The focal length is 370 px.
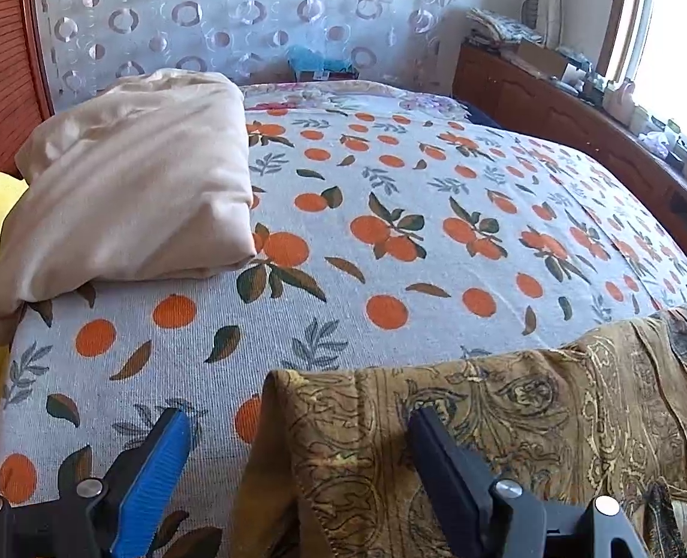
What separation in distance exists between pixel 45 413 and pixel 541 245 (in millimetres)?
311

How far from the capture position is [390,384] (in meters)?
0.116

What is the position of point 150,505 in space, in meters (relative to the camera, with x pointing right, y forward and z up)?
(-0.046, 0.069, -0.055)

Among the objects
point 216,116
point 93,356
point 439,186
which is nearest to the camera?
point 93,356

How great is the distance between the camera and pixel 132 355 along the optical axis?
0.133 metres

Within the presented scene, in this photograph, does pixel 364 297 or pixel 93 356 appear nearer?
pixel 93 356

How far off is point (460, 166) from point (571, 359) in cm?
21.4

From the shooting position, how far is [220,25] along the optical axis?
4.800 ft

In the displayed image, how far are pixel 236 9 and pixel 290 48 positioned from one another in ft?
1.184

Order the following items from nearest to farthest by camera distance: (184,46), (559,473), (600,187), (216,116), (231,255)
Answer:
(559,473)
(231,255)
(216,116)
(600,187)
(184,46)

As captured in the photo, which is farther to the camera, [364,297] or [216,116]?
[216,116]

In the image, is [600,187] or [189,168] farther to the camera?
[600,187]

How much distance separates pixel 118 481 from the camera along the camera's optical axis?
2.50 inches

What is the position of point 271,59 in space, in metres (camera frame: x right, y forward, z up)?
(-0.334, 1.683, 1.174)

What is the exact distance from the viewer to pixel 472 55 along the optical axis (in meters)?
1.807

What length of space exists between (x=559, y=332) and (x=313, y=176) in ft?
0.617

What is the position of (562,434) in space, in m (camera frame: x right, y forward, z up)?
(0.087, 0.117, -0.056)

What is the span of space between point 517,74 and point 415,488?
203.5 cm

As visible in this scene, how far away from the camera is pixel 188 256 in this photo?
0.162m

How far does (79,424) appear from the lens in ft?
0.352

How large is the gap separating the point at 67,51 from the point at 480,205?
207.1cm

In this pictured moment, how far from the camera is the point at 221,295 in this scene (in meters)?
0.164

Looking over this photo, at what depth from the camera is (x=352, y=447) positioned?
0.320 feet
